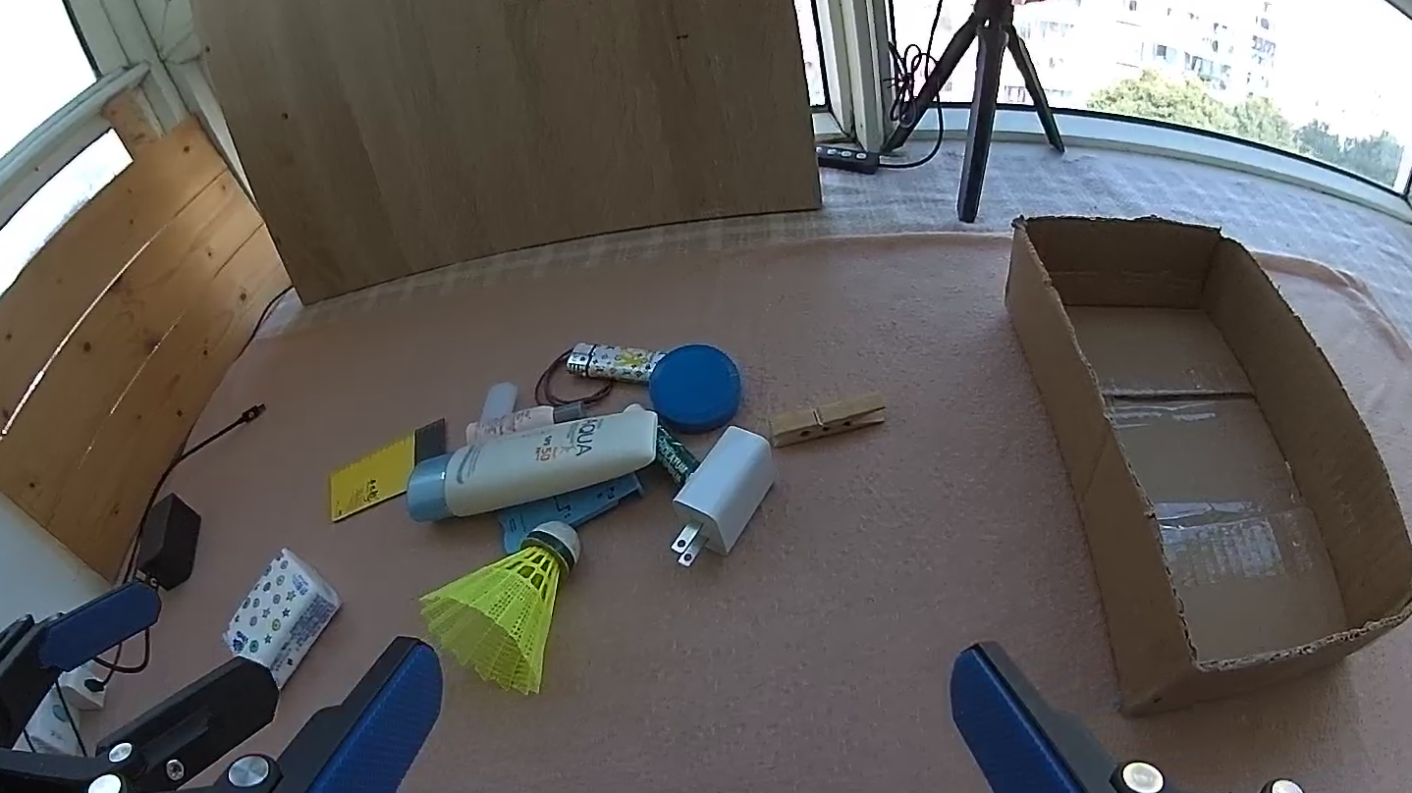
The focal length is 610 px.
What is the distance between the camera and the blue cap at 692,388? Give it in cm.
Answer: ~31.9 centimetres
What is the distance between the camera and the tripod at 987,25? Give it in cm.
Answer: ~32.5 centimetres
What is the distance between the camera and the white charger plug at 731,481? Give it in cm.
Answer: ~25.8 centimetres
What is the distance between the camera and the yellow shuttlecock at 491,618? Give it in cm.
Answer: ~21.9 centimetres
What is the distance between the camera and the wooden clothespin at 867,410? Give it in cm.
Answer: ~29.3 centimetres
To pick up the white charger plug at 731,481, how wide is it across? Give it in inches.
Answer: ~1.3 inches
